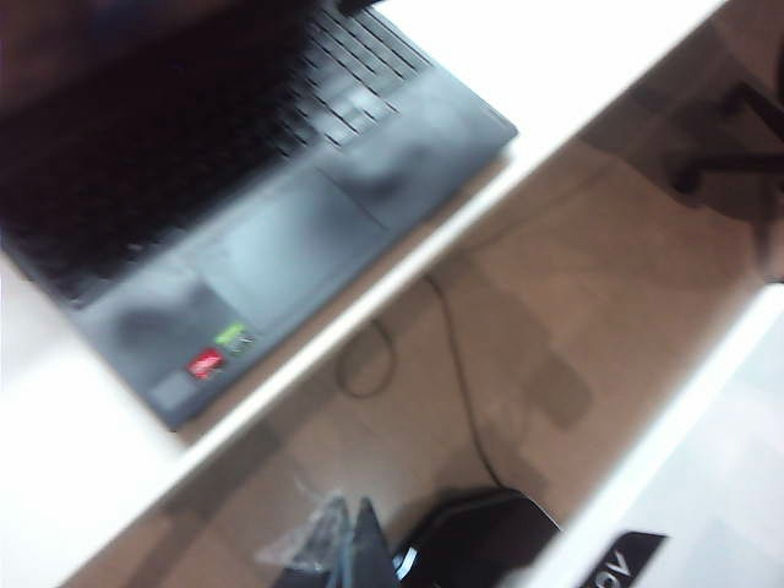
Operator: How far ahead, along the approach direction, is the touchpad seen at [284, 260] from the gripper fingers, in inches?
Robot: 11.2 inches
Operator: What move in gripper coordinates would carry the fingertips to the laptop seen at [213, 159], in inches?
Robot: 5.2 inches to the left, 1.3 inches down, 13.5 inches forward
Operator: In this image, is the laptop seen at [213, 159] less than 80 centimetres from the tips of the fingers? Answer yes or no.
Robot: yes
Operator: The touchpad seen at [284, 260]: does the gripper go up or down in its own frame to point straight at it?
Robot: down
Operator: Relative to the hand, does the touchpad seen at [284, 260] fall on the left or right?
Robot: left
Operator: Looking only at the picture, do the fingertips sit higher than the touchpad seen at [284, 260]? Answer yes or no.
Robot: no
